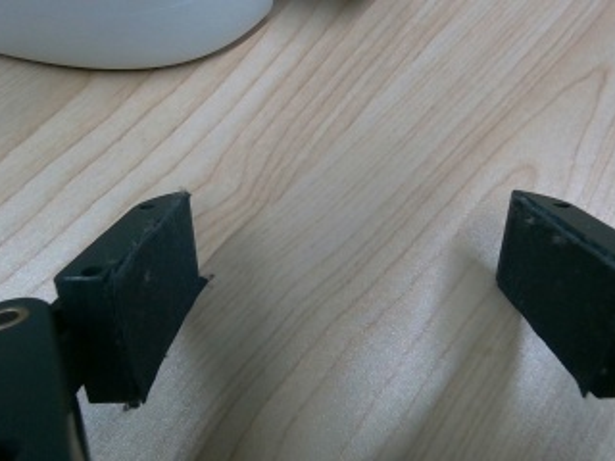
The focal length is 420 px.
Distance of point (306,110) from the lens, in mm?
roughly 125 millimeters

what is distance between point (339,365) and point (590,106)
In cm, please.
roughly 11 centimeters

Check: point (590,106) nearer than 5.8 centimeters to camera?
no

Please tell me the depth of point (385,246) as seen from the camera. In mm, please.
roughly 106 millimeters

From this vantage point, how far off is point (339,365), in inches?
roughly 4 inches

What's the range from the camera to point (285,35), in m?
roughly 0.14 meters

